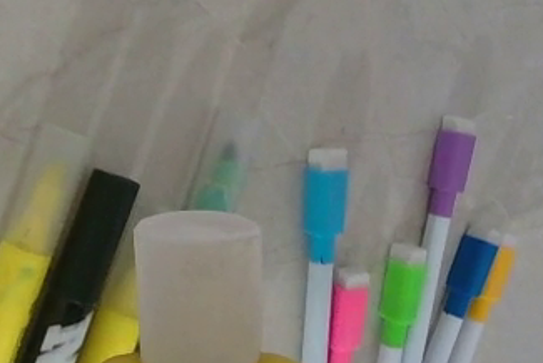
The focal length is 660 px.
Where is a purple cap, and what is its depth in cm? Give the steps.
Pixel: (453, 146)
Edge pixels: (440, 214), (459, 119)
Apparent size = sqrt((459 - 440)^2 + (214 - 119)^2) = 97 px
Actual size ≈ 3.9 cm
Distance = focal length * actual size / apparent size = 660 * 3.9 / 97 = 26.5 cm
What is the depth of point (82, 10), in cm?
19.0
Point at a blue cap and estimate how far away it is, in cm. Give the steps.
Pixel: (477, 255)
Edge pixels: (453, 315), (481, 240)
Apparent size = sqrt((481 - 453)^2 + (315 - 240)^2) = 80 px
Actual size ≈ 3.5 cm
Distance = focal length * actual size / apparent size = 660 * 3.5 / 80 = 28.9 cm
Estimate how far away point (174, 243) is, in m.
0.08
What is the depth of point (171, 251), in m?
0.08
